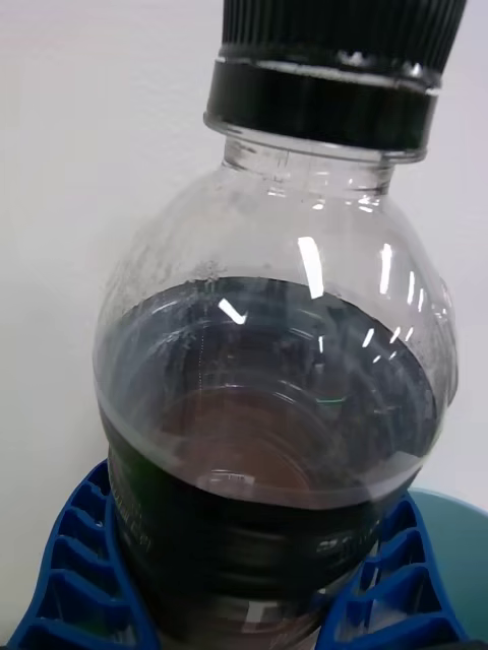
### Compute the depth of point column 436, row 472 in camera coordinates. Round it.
Roughly 0.37 metres from the viewpoint.

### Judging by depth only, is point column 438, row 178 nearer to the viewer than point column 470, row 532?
yes

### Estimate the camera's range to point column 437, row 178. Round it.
Maybe 0.25 metres.

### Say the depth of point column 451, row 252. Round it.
I'd say 0.28 metres.

